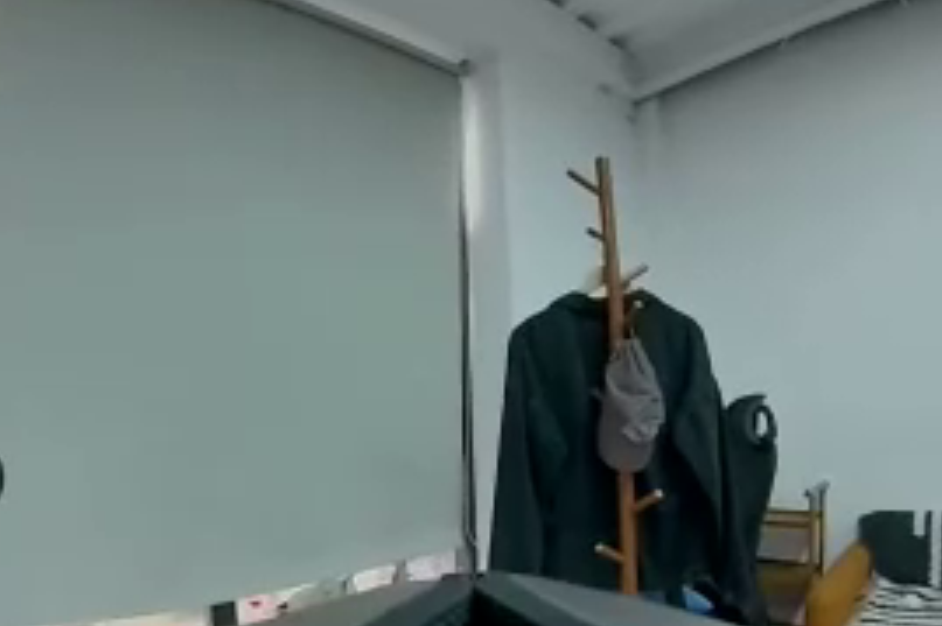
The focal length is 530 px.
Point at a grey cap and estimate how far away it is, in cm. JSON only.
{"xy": [632, 400], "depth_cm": 110.3}
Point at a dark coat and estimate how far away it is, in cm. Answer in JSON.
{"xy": [555, 428], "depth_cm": 118.6}
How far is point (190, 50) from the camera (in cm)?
159.6
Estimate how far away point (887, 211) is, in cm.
195.8
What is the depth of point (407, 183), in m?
2.150
